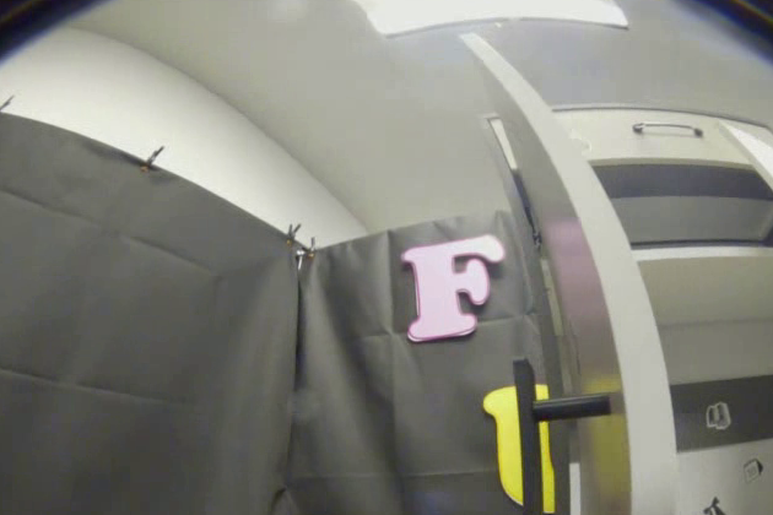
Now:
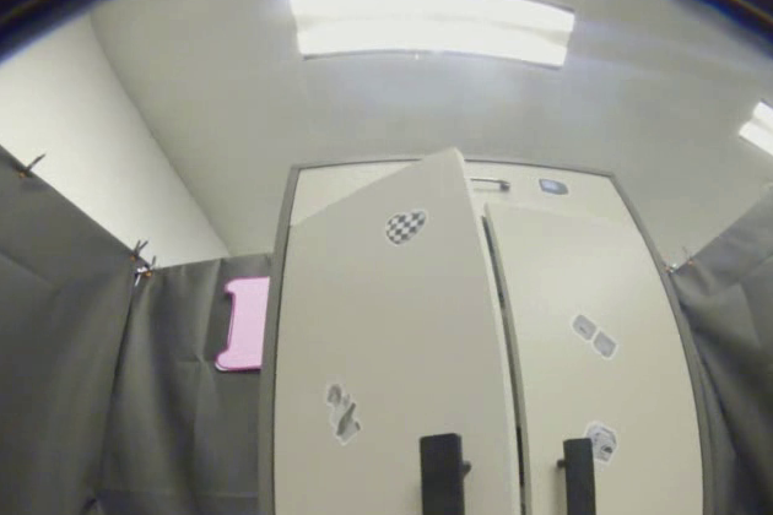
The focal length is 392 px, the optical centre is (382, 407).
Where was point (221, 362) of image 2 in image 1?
[414, 333]
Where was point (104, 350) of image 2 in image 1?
[281, 333]
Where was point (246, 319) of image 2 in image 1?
[433, 286]
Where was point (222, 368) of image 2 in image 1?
[417, 339]
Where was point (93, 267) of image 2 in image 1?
[254, 251]
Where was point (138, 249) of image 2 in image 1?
[292, 232]
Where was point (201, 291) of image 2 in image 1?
[376, 264]
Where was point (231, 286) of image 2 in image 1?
[408, 255]
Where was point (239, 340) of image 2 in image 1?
[431, 308]
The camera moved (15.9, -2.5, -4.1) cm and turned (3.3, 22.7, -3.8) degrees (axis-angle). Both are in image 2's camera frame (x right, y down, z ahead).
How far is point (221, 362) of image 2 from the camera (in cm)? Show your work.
In image 1: (414, 333)
Lens distortion: too large to triangulate
Depth ≈ 111.4 cm
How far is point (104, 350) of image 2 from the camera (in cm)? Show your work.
In image 1: (281, 333)
Lens distortion: too large to triangulate
Depth ≈ 102.1 cm
